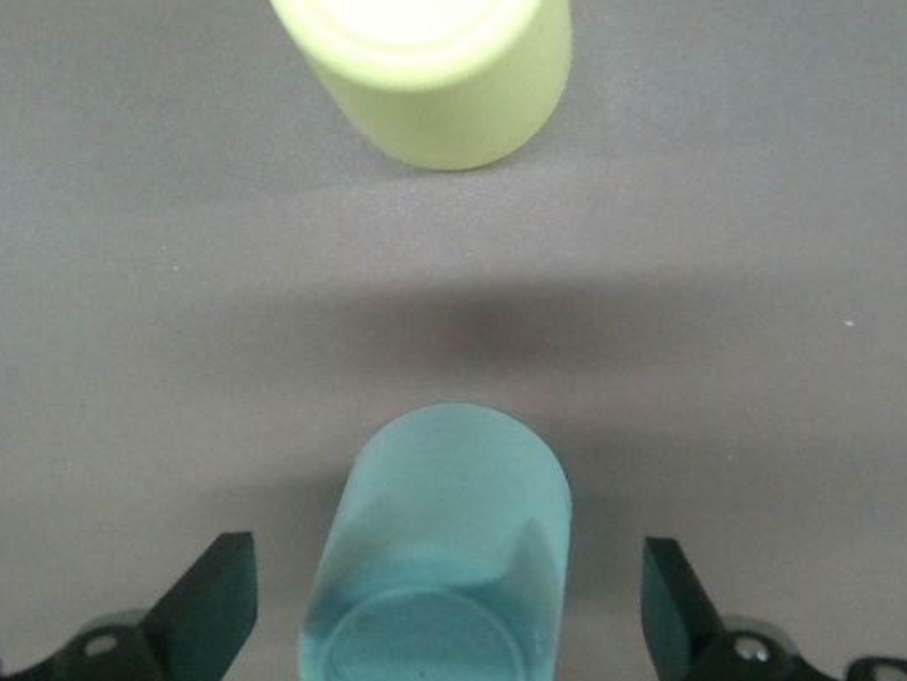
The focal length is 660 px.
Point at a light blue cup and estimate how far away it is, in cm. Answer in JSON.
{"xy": [436, 608], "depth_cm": 13.2}
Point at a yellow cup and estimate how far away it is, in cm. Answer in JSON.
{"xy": [424, 12], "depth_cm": 11.9}
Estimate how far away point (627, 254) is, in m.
0.208
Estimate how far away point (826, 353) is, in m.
0.211
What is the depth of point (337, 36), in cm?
12.1
